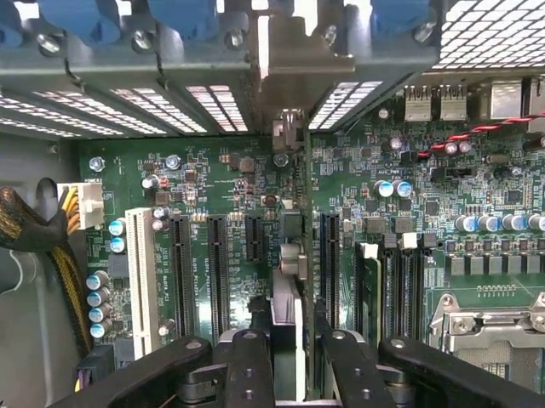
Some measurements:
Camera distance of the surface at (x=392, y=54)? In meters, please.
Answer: 0.074
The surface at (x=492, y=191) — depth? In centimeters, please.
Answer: 18.4
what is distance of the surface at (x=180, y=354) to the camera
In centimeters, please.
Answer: 9.5
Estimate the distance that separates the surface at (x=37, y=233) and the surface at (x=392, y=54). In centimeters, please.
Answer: 13.4
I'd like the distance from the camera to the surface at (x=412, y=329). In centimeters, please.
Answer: 18.7
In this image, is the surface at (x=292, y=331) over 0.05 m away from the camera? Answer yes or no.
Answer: Yes
